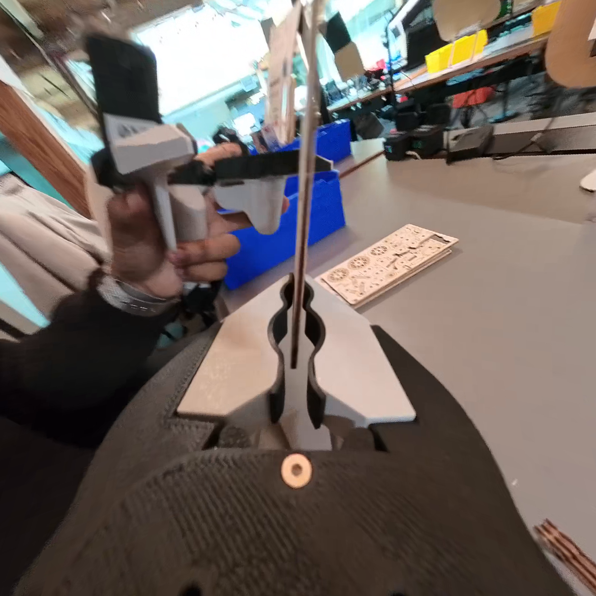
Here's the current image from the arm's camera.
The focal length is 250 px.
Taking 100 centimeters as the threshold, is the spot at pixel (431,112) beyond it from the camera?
No
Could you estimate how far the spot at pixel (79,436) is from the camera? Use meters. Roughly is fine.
Around 0.25 meters
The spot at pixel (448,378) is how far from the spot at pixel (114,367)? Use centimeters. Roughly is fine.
Around 33 centimeters
